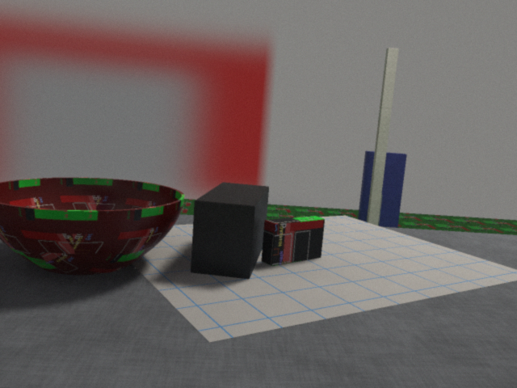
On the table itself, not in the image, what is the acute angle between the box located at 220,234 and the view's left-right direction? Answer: 83 deg
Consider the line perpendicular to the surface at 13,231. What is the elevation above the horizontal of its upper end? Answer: 26 deg
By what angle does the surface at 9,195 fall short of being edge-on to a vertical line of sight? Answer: 16 deg
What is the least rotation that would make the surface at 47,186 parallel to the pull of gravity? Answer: 10 deg
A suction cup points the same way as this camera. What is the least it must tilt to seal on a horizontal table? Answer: 81 deg
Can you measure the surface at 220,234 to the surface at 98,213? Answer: 13 cm
